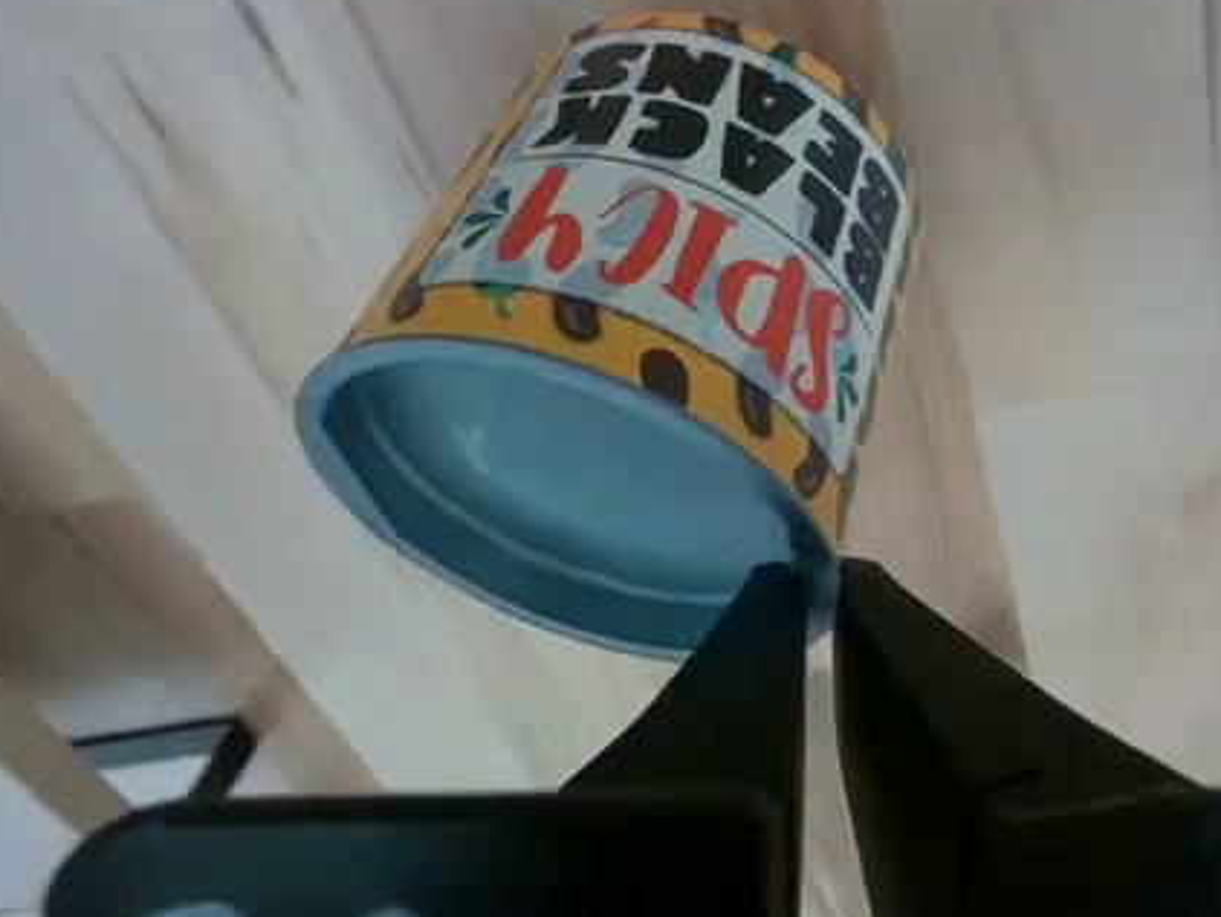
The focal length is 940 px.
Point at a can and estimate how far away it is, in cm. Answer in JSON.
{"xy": [698, 201], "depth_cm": 9.8}
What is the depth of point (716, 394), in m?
0.089
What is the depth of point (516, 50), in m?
0.147
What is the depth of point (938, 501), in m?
0.187
